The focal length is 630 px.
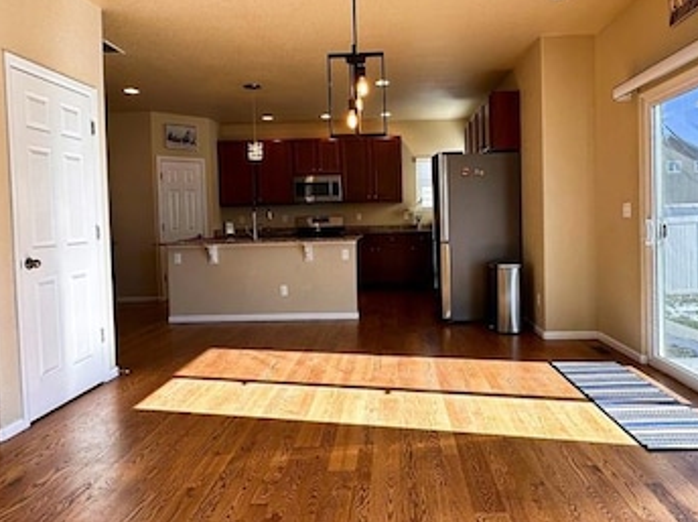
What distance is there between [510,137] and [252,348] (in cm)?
330

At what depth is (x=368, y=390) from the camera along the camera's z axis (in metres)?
4.17

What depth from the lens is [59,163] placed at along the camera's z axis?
4048mm

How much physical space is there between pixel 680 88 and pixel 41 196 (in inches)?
157

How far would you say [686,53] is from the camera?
11.2ft

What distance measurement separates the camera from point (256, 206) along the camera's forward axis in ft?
32.8

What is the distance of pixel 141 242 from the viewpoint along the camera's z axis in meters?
8.93

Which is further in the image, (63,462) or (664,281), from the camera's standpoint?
(664,281)

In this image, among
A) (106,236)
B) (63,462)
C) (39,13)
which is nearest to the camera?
(63,462)

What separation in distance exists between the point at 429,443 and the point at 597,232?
10.1 ft

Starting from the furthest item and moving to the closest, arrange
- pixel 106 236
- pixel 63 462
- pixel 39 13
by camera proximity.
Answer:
pixel 106 236 → pixel 39 13 → pixel 63 462

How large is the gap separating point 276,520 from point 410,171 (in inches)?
323

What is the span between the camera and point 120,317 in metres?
7.74

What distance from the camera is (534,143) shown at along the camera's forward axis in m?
5.67

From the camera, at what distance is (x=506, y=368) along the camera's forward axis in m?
4.60

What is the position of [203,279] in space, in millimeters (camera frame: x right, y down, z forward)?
(-1637, 197, 7277)

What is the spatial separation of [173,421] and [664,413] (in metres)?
2.75

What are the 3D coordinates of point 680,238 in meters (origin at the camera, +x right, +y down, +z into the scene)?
(2.23, -0.15, 4.08)

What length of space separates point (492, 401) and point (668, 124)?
223 centimetres

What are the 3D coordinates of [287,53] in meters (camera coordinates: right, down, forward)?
(-0.57, -1.96, 5.88)

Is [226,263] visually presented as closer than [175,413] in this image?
No

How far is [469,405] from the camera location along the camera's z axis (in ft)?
12.3

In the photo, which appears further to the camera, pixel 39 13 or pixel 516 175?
pixel 516 175
